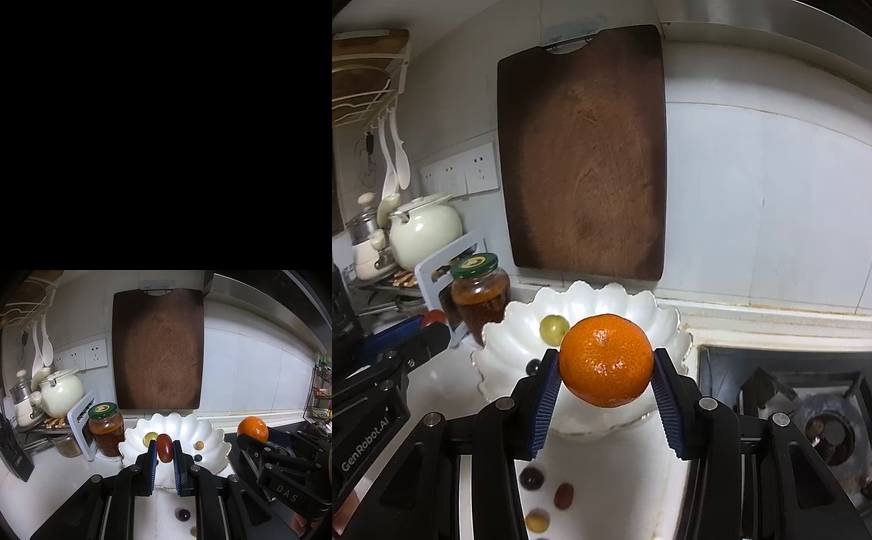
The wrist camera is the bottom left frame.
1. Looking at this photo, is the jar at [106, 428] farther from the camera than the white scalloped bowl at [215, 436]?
no
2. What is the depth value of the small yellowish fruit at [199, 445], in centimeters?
Approximately 34.9 centimeters.
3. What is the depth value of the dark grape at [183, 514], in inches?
Estimated at 7.1 inches.
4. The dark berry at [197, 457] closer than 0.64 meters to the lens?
yes
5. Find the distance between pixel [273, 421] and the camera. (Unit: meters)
Maybe 0.465 meters.
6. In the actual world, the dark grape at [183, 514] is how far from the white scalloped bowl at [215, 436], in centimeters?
Straight line: 23.7 centimeters.
